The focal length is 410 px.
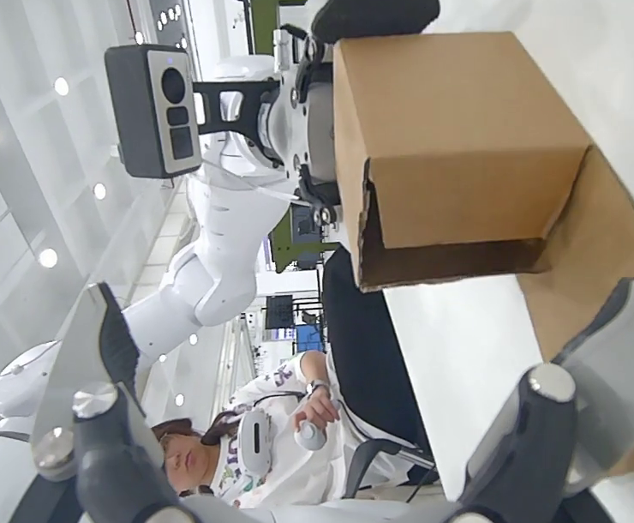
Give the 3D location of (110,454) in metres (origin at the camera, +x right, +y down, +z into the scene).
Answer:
(-0.035, 0.032, 0.070)

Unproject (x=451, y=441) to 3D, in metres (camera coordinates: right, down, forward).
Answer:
(0.112, 0.150, 0.333)

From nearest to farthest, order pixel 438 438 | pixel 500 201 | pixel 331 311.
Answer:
pixel 500 201 → pixel 438 438 → pixel 331 311

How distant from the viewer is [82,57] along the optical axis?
17.856 feet

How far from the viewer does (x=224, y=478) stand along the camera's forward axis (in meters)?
1.035

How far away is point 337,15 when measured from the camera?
0.558 ft

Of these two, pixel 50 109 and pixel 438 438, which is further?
pixel 50 109

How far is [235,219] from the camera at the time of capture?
441 mm

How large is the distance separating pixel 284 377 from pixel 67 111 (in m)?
5.649

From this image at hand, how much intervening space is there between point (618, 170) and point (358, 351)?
2.557ft

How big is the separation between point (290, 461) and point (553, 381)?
102.5 cm

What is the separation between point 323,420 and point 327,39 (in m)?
0.897

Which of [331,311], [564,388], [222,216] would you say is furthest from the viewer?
[331,311]

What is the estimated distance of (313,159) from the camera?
23.8 centimetres

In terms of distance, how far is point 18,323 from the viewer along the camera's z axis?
4695 mm

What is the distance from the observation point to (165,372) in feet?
18.180

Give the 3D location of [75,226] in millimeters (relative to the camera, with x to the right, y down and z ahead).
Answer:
(-3210, -480, 5526)

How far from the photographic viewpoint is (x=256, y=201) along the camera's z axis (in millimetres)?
425

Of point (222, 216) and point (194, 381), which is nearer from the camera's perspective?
point (222, 216)

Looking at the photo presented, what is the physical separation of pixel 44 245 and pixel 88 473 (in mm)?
6009

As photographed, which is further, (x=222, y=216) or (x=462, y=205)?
(x=222, y=216)

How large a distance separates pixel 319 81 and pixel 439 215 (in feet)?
0.377

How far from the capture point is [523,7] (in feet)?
0.517
